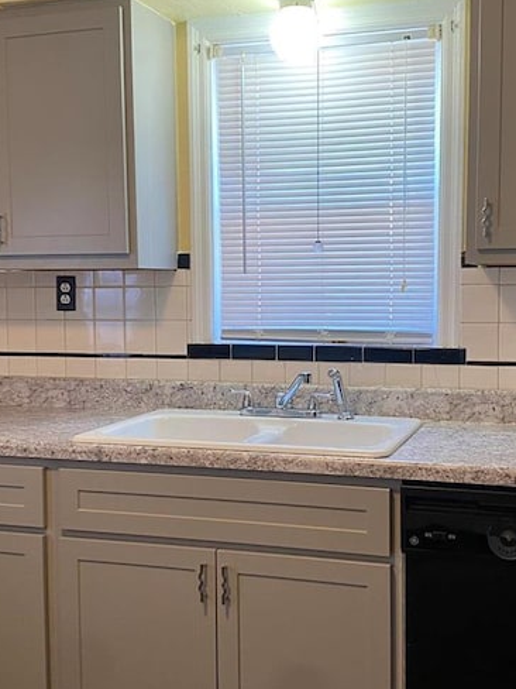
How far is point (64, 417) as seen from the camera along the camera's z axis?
2.97 metres

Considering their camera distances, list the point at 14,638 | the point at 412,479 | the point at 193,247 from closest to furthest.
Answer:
1. the point at 412,479
2. the point at 14,638
3. the point at 193,247

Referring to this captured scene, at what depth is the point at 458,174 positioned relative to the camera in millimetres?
2817

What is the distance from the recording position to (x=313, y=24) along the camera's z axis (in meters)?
2.77

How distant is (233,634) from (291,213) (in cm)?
134

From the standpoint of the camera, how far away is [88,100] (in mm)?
2798

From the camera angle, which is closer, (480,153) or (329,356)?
(480,153)

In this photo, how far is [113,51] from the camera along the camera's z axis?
9.03ft

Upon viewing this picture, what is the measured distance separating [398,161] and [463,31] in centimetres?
42

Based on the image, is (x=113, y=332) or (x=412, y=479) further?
(x=113, y=332)

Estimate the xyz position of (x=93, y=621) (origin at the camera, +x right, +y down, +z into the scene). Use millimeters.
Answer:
(-435, 734, 2486)

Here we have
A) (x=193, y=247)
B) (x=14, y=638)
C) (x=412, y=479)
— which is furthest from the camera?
(x=193, y=247)

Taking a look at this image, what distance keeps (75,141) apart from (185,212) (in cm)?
44

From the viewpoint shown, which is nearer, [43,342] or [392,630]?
[392,630]

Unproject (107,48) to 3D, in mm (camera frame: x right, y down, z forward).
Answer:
(-437, -860, 2757)

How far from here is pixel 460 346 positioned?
9.20ft

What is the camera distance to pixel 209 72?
3.07 m

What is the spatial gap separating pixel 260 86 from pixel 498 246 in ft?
3.41

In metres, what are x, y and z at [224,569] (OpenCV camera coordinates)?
(-0.08, 0.57, 2.35)

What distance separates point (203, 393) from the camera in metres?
3.05

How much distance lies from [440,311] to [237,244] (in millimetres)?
708

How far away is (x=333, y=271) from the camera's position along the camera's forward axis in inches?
118

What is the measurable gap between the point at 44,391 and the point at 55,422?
44 cm
